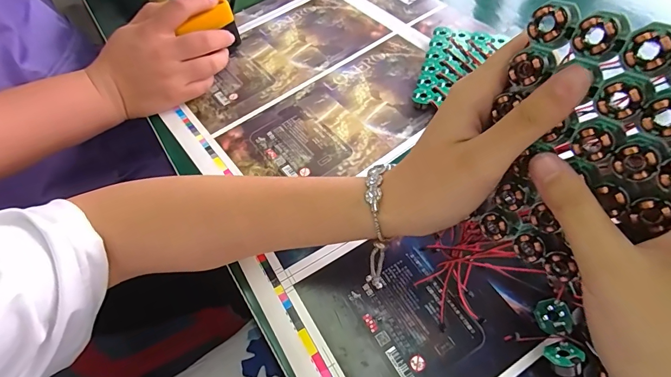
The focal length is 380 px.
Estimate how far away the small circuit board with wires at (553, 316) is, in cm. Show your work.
Opposite edges: (534, 317), (572, 317)
Actual size ≈ 2.4 cm
Size in the image = 572 − 534 = 38 px
Depth = focal length × actual size ÷ size in the image = 380 × 2.4 ÷ 38 = 24.0 cm
